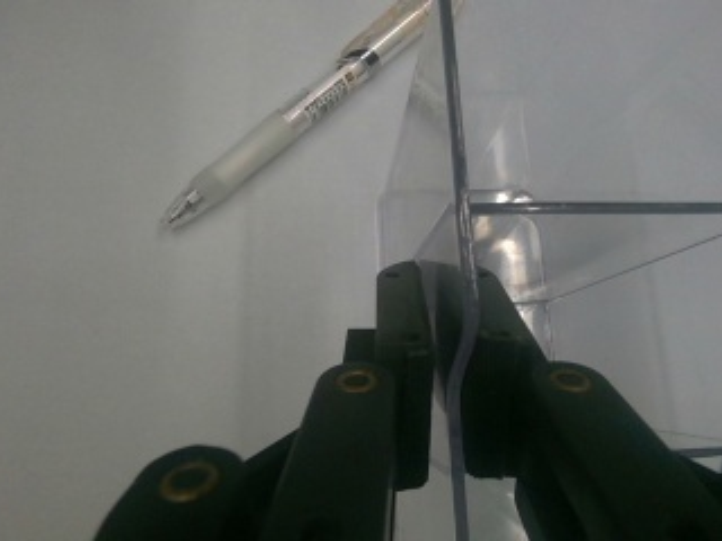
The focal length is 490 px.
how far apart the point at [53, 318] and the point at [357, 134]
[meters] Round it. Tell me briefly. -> Approximately 0.12 metres.
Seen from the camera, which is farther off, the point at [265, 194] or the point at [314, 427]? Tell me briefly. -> The point at [265, 194] is farther.
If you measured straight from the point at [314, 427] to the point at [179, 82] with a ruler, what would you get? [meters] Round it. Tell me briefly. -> Around 0.16 metres, point to point.
